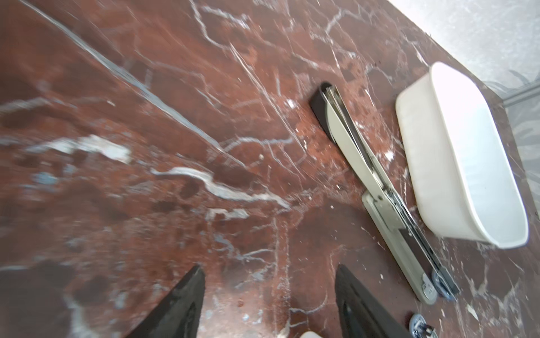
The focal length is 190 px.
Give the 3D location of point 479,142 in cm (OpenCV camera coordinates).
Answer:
(36.1, -4.1, 32.6)

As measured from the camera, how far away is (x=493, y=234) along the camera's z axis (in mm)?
275

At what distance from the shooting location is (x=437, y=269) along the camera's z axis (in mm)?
224

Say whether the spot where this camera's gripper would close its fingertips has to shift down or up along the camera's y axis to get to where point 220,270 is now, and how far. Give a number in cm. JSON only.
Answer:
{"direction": "down", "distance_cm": 2.8}

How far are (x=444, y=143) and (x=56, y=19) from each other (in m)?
0.41

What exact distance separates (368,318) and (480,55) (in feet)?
2.69

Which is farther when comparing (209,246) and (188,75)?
(188,75)

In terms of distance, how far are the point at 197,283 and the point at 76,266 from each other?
0.324 ft

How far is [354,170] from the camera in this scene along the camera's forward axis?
0.811 feet

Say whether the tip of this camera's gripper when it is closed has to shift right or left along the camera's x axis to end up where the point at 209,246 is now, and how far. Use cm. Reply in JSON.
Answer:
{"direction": "left", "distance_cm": 4.8}

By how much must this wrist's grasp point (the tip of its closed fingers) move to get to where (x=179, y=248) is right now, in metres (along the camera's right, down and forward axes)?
(-0.069, 0.007, 0.053)

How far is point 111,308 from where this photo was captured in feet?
0.41

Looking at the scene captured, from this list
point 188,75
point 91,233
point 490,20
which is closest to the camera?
point 91,233

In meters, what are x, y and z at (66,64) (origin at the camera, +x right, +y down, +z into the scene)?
(-0.157, -0.074, 0.146)

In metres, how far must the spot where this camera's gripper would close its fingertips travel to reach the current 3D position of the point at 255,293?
0.08

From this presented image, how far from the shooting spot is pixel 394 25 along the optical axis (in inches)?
16.01

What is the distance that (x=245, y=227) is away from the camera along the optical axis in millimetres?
172

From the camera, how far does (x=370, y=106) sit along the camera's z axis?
0.30 meters

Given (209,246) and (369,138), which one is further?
(369,138)

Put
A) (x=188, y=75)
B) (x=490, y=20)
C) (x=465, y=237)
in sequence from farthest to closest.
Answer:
(x=490, y=20) > (x=465, y=237) > (x=188, y=75)

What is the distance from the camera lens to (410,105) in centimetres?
29.3

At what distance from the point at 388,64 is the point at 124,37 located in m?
0.40

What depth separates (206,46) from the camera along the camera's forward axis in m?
0.20

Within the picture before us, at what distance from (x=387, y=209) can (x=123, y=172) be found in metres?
0.27

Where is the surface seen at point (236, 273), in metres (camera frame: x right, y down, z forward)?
(-0.028, 0.083, 0.159)

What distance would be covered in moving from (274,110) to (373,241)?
0.19 meters

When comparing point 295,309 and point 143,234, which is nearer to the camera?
point 143,234
